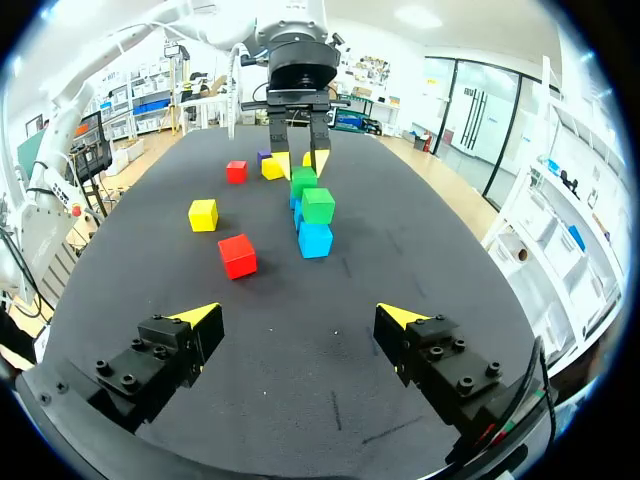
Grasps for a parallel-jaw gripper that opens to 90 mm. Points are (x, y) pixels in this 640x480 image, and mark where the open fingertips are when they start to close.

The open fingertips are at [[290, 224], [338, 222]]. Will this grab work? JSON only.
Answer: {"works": true}

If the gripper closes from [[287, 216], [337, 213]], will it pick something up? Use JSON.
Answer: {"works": true}

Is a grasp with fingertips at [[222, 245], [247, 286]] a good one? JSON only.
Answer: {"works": true}

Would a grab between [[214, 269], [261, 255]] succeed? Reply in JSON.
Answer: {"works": true}

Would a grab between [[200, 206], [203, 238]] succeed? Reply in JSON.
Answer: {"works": true}

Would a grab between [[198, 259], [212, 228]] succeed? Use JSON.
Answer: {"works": false, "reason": "finger_hits_object"}

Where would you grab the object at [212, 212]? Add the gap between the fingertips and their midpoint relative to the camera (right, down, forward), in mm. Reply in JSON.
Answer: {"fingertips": [[186, 221], [224, 219]], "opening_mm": 54, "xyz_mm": [-132, -16, 255]}

